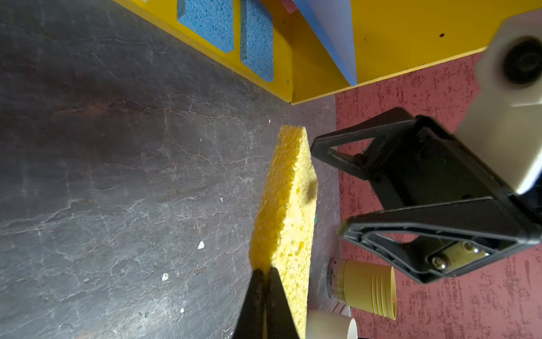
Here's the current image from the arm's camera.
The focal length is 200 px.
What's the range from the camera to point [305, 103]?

0.545 m

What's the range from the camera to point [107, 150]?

0.173 m

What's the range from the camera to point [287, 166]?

0.117 m

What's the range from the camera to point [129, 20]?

0.192 m

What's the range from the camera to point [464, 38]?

0.304 m

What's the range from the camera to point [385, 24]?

0.365 m

